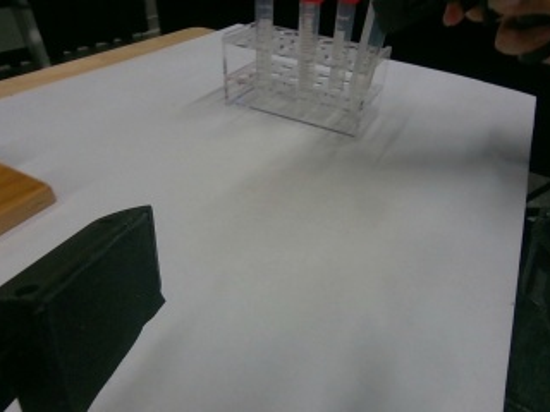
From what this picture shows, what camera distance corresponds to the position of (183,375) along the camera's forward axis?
0.184 m

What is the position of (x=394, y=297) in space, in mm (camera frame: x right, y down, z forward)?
(72, 56, 220)

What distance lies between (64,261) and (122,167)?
0.891 feet

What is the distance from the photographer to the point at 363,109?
13.92 inches

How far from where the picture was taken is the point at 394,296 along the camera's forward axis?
0.221m

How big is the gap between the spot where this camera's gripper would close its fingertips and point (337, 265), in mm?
134

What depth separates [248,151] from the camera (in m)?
0.345

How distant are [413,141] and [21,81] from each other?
481 millimetres

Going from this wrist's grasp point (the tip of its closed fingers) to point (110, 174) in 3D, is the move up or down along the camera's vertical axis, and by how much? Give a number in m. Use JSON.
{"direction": "up", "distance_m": 0.033}

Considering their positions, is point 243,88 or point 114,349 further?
point 243,88

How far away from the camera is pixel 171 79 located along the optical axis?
0.469 m

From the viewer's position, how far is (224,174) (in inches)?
12.46

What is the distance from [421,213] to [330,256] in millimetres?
90

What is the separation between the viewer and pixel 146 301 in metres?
0.084

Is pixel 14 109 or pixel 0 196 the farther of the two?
pixel 14 109

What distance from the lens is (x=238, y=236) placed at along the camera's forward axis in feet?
0.852

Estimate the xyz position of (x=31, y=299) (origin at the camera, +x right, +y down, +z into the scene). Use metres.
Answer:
(-0.035, 0.014, 0.057)

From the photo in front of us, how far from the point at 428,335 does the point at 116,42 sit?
263.9cm

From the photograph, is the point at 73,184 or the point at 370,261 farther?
the point at 73,184

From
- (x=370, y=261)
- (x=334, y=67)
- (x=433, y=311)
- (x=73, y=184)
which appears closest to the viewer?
(x=433, y=311)

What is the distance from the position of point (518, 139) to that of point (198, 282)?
36.3cm

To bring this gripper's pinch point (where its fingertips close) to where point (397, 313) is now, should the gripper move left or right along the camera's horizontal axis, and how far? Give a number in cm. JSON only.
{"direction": "right", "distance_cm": 5.2}

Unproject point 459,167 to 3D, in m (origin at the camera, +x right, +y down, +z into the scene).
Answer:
(0.173, -0.036, 0.336)

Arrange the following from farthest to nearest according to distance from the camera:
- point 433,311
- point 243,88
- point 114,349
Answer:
point 243,88, point 433,311, point 114,349

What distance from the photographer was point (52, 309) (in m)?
0.060

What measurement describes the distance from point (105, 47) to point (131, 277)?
2.627 meters

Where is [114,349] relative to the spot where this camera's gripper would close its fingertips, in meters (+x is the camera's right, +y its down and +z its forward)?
(-0.050, 0.020, -0.038)
